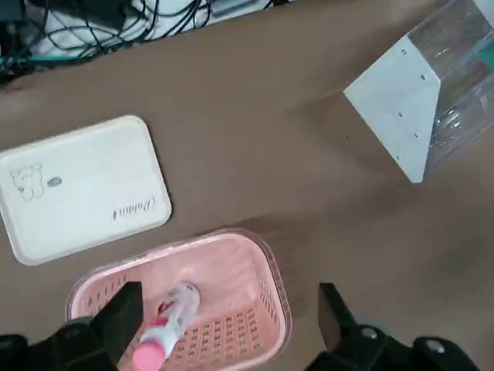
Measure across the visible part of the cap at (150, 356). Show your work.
Real size ~ 3.9 cm
Edge pixels: (133, 356), (165, 356)
Size in pixels = 165 - 133 = 32 px
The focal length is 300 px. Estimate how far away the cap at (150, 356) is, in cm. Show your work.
Depth = focal length * real size / size in pixels = 300 * 3.9 / 32 = 36.6 cm
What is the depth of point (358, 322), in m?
0.604
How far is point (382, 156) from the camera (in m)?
0.612
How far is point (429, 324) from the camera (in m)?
0.612
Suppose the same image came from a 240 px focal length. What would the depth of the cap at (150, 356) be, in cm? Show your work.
Depth = focal length * real size / size in pixels = 240 * 3.9 / 32 = 29.2 cm
